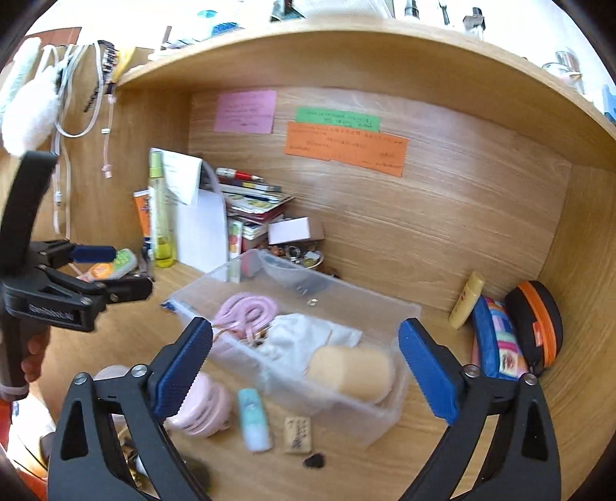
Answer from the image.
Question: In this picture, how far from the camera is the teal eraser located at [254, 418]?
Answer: 7.3 in.

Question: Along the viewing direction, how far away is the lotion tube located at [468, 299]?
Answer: 12.3 in.

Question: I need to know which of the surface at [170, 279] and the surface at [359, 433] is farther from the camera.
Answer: The surface at [170, 279].

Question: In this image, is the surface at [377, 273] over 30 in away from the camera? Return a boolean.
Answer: False

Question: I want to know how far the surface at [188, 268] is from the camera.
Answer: 16.4 in.

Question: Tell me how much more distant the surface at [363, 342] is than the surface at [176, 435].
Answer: 5.9 in.

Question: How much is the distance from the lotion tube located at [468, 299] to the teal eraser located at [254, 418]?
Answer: 13.7 in.

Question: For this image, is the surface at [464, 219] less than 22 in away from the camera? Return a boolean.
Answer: True

